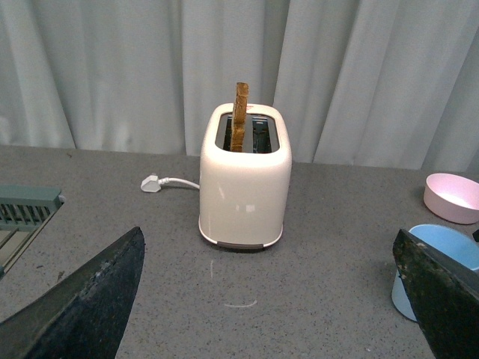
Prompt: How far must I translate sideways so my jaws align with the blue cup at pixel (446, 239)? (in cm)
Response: right by 27cm

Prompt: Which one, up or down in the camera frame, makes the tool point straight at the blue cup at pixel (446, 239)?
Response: down

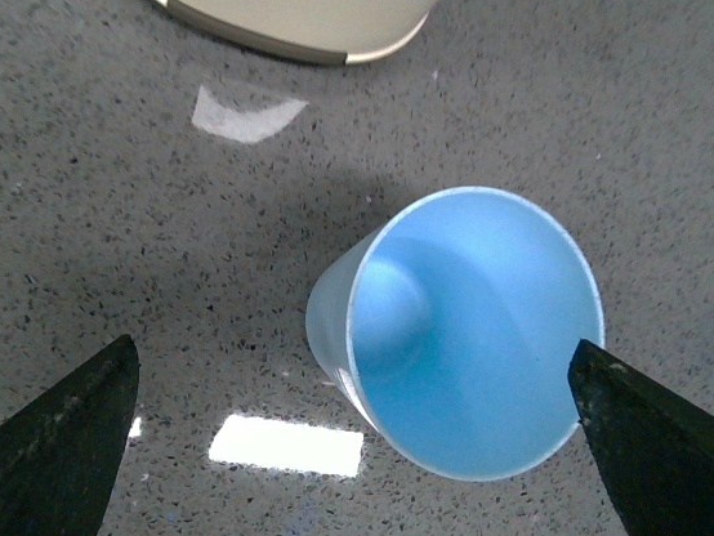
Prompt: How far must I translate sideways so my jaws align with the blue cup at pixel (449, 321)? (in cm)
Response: right by 5cm

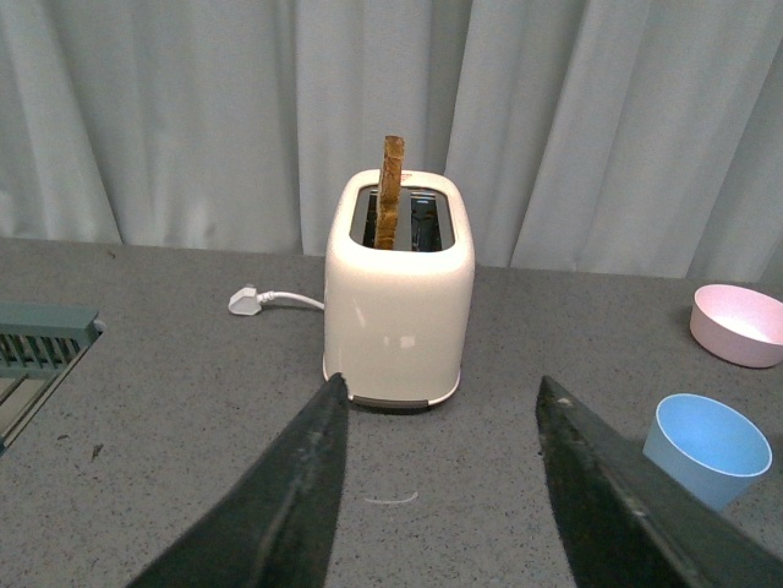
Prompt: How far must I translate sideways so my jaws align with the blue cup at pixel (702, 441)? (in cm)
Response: right by 25cm

